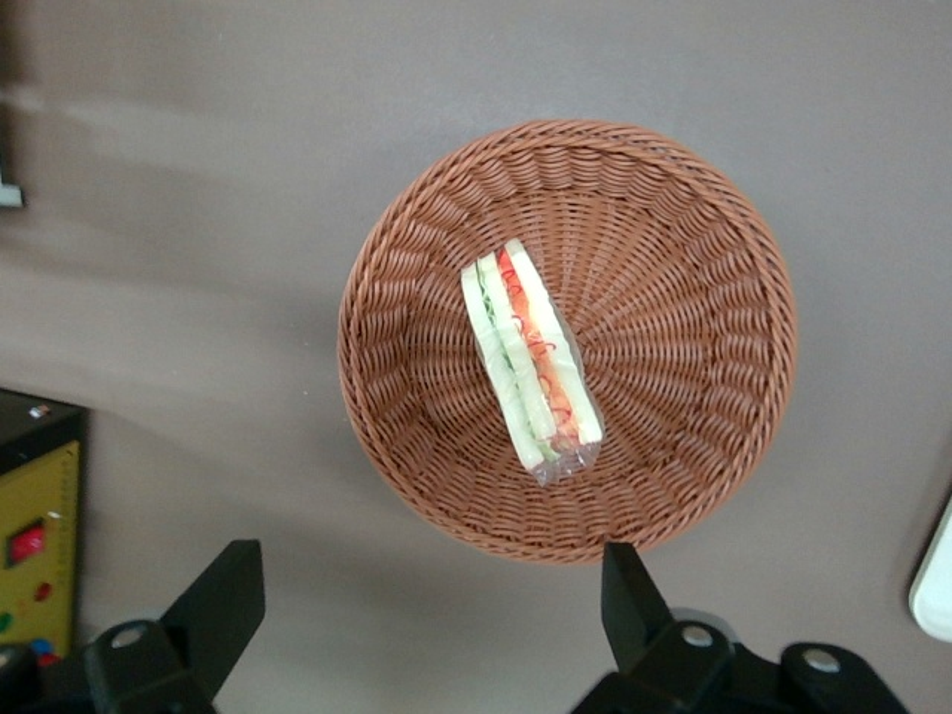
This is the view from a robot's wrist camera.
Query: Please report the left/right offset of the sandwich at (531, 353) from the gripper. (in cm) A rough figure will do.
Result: Just about 4 cm right.
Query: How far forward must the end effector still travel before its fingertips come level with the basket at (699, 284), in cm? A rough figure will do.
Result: 25 cm.
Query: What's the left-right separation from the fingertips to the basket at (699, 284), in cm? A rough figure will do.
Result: From here, 17 cm right.
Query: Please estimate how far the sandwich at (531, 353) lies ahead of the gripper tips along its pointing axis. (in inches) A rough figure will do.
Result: I'd say 7 in.
